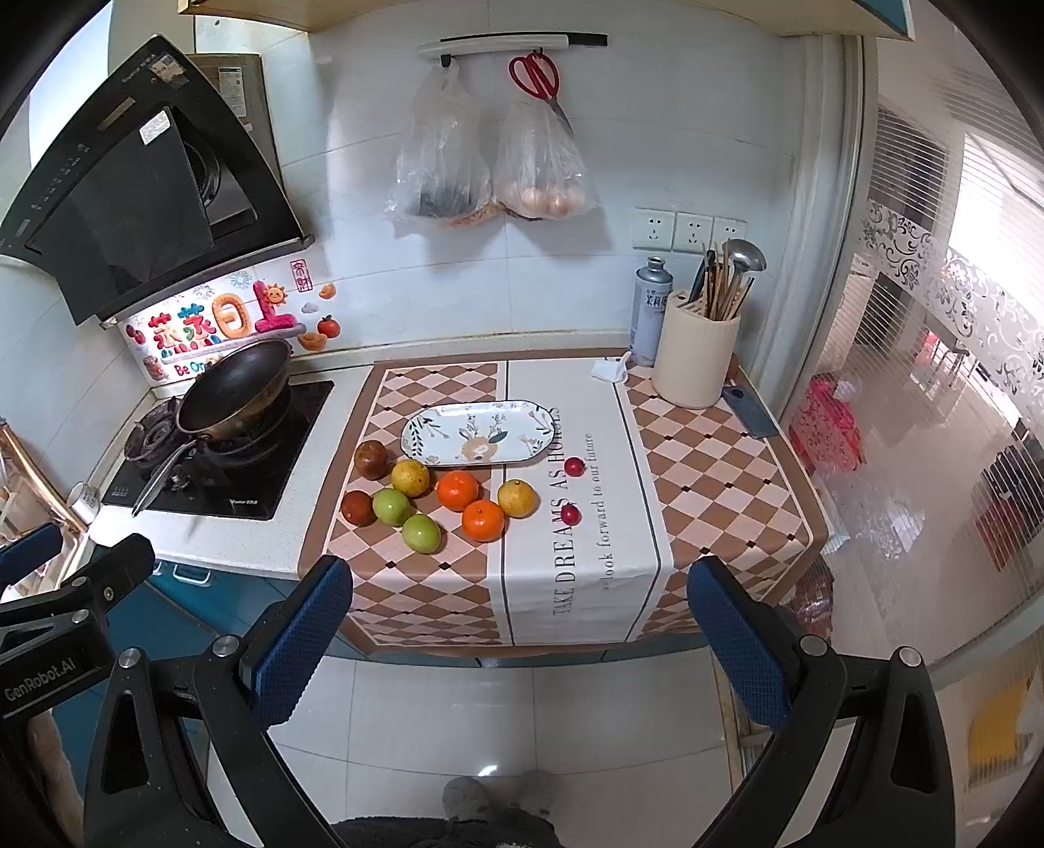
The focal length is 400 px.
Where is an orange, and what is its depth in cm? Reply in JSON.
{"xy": [458, 487], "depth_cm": 60.5}
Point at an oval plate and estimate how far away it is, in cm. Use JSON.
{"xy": [498, 431], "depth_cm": 74.2}
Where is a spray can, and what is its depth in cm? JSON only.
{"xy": [654, 281], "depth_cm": 73.5}
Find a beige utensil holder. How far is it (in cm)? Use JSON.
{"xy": [693, 351], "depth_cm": 68.3}
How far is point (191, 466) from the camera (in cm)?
72.3
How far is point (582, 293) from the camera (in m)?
0.844
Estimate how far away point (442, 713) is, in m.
1.025
